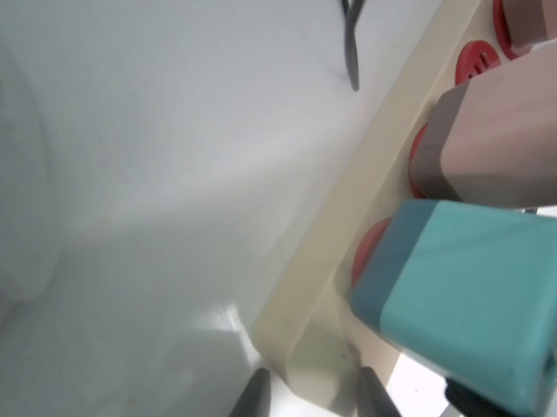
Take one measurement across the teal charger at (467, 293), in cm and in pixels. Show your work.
True span ≈ 4.1 cm
Endpoints: (441, 372), (496, 208)
Span in the image = sqrt((496 - 441)^2 + (372 - 208)^2) = 173 px
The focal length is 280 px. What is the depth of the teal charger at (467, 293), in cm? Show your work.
Depth = focal length * true span / span in the image = 280 * 4.1 / 173 = 6.6 cm
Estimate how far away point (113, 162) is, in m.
0.082
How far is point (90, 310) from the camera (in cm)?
8.2
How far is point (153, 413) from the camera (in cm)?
9.2
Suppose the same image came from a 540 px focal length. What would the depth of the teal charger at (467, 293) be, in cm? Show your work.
Depth = focal length * true span / span in the image = 540 * 4.1 / 173 = 12.8 cm
